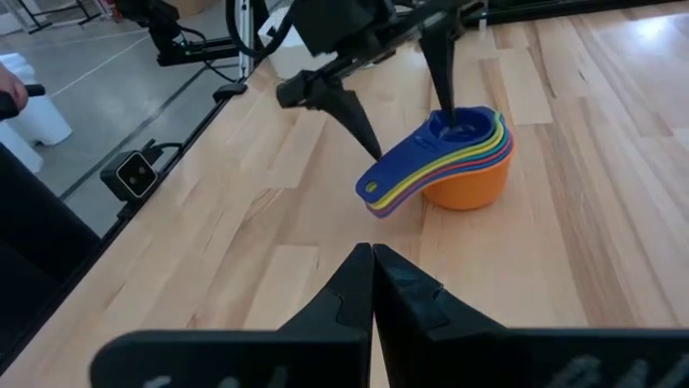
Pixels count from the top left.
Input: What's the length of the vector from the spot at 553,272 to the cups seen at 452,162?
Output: 11.0 centimeters
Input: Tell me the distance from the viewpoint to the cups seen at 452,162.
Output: 27.1 centimeters
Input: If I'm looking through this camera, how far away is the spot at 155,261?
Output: 35.2 centimeters
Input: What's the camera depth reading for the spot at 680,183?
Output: 29.3 centimeters
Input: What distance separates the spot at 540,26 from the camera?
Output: 56.0 centimeters
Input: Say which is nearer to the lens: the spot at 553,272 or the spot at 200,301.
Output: the spot at 553,272
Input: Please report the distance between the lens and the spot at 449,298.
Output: 7.1 centimeters
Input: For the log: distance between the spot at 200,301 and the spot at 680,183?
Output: 42.2 centimeters
